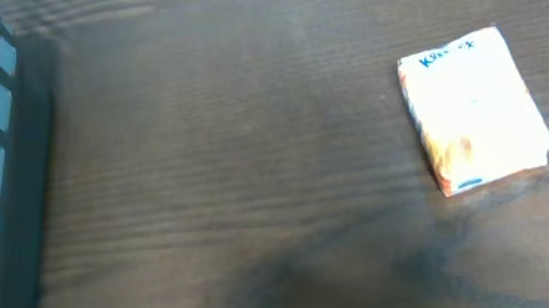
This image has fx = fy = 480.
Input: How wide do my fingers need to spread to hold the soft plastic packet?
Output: 5.4 cm.
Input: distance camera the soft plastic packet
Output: 22.4 cm.
